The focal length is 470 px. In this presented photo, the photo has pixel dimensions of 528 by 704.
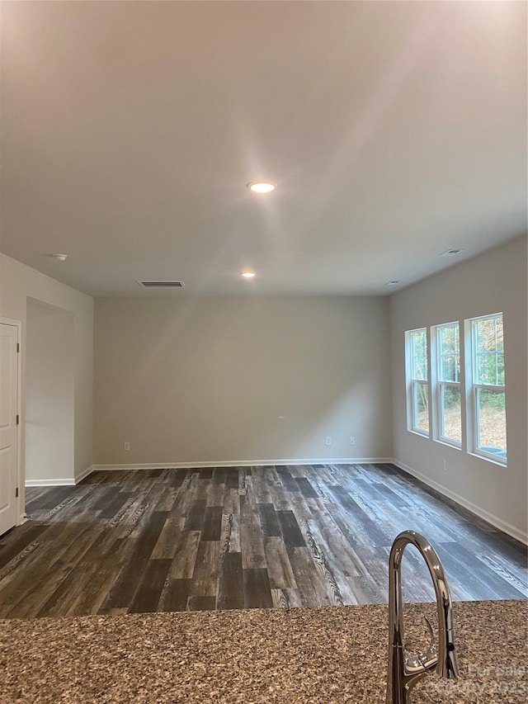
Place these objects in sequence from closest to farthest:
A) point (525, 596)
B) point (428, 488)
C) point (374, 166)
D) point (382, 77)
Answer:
point (382, 77), point (374, 166), point (525, 596), point (428, 488)

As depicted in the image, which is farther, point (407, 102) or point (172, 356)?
point (172, 356)

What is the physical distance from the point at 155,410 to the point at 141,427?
1.07 feet

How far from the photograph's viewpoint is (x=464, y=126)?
2066 millimetres

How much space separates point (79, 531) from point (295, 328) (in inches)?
166

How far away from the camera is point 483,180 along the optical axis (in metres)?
2.70

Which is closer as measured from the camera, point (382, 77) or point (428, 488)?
point (382, 77)

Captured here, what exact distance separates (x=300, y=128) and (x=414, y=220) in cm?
173

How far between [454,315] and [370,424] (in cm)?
268

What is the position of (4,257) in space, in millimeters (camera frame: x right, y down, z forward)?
(-2386, -873, 4289)

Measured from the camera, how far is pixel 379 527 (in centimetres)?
439

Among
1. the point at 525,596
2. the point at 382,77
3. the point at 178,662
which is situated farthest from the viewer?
the point at 525,596

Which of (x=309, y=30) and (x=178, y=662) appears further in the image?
(x=309, y=30)

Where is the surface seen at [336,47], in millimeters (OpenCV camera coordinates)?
(234, -987, 1512)

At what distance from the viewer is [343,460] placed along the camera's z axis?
7301mm

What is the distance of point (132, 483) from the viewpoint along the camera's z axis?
6.25 m

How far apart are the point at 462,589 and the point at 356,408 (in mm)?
4276

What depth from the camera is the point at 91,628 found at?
3.64ft

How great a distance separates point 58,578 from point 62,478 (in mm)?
2963

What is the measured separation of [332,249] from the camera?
14.3 ft

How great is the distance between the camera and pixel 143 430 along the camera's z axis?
7.15 m

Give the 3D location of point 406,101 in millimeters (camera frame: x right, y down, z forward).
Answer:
(564, -994, 1848)

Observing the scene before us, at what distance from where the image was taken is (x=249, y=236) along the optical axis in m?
3.85
